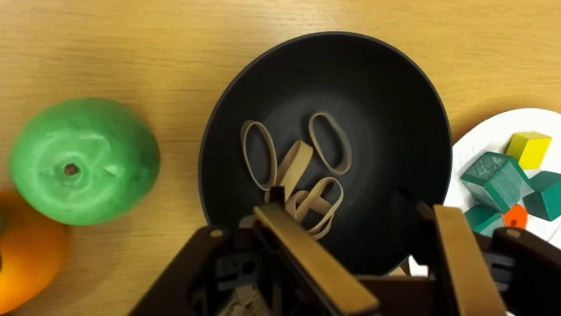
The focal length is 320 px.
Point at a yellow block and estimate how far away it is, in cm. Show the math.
Position in the image: (530, 143)
Edge pixels: (510, 142), (544, 156)
Size in pixels = √((544 - 510)² + (156 - 142)²) = 37 px
True size ≈ 3.2 cm
Distance from the camera = focal length · true size / size in pixels = 320 · 3.2 / 37 = 27.7 cm
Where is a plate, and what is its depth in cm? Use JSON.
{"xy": [488, 138], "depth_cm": 28.9}
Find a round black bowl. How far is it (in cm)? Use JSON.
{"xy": [335, 73], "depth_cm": 23.8}
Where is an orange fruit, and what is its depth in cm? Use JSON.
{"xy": [33, 236], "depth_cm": 19.8}
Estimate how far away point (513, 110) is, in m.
0.281
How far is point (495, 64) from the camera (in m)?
0.289
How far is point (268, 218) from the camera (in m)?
0.118
